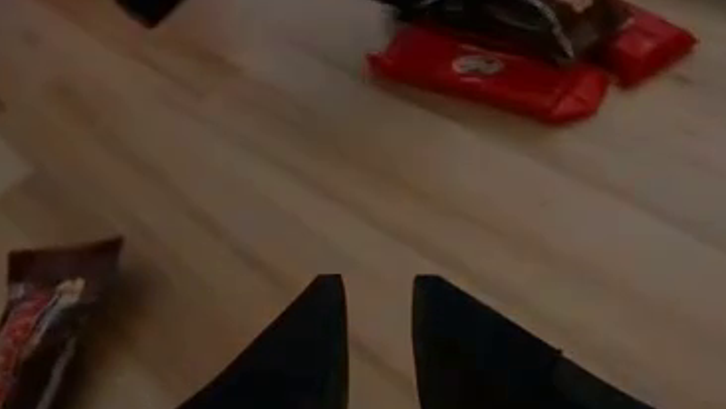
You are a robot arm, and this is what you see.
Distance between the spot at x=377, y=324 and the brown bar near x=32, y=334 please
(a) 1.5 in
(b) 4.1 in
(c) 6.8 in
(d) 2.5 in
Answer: b
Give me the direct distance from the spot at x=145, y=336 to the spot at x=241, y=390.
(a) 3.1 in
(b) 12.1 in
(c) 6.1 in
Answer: c
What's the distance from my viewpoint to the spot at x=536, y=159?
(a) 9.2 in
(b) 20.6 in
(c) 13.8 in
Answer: a
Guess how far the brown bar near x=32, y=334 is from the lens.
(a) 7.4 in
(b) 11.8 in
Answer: a
